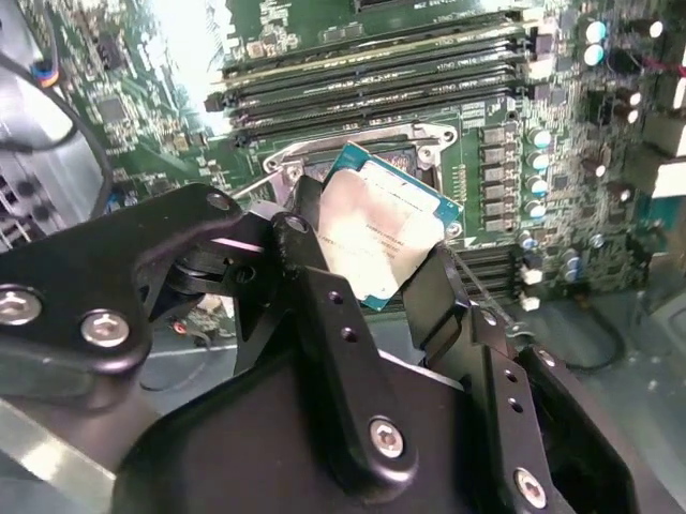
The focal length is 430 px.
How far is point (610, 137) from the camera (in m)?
0.22
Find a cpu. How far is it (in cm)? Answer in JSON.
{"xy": [377, 227], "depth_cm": 14.7}
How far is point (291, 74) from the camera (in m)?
0.20
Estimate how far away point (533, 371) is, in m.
0.11
